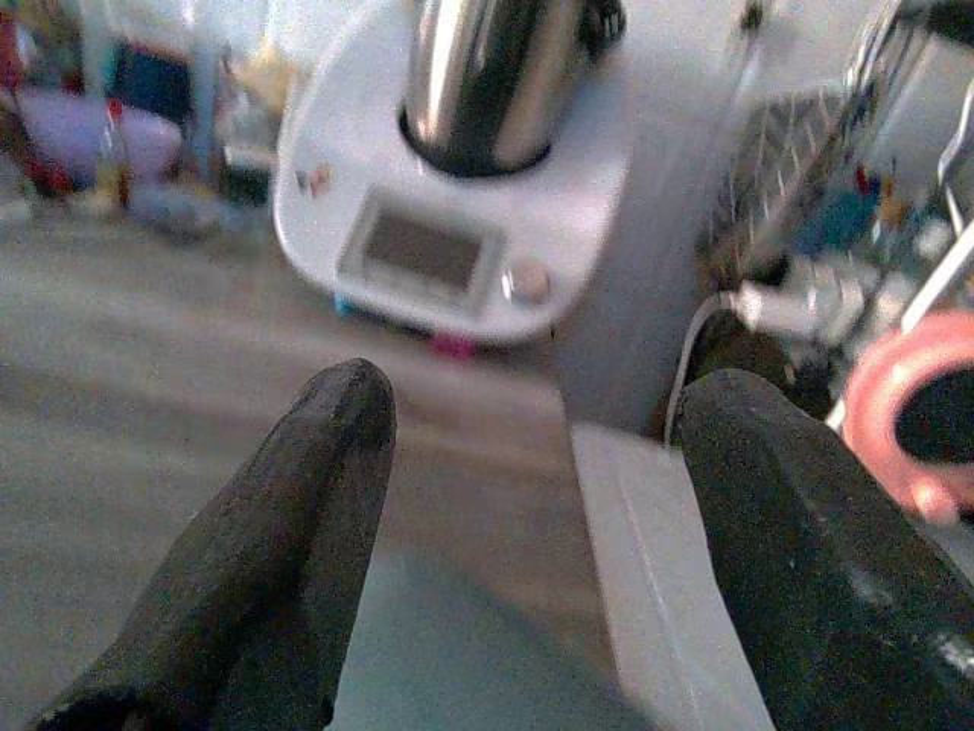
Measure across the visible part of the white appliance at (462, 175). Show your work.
Actual span ≈ 30.1 cm
Edges: (282, 140), (616, 206)
Apparent span = √((616 - 282)² + (206 - 140)²) = 340 px
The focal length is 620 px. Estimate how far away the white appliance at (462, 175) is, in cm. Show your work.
Distance = focal length · actual span / apparent span = 620 · 30.1 / 340 = 54.9 cm
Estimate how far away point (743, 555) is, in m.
0.076
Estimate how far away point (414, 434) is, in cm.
37.6
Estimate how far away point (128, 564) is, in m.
0.230
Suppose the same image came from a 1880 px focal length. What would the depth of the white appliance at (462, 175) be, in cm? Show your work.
Distance = focal length · actual span / apparent span = 1880 · 30.1 / 340 = 166.4 cm
